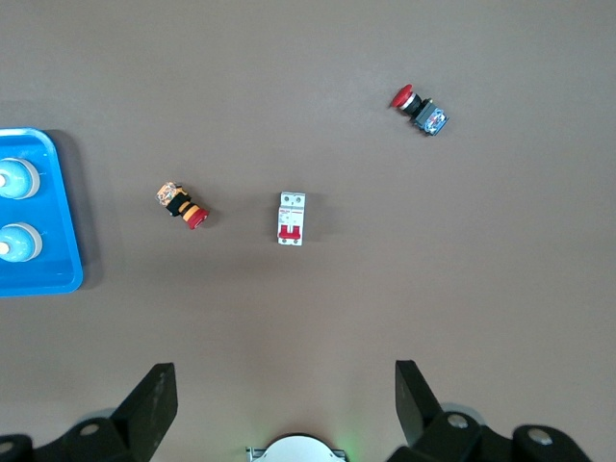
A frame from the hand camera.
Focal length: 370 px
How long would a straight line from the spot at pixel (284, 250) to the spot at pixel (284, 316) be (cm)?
Looks like 11.8 cm.

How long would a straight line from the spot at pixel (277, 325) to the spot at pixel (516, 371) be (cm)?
Looks like 43.5 cm.

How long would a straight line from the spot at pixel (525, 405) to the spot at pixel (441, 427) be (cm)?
Looks like 72.9 cm.

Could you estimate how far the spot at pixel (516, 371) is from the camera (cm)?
The depth is 66.1 cm.

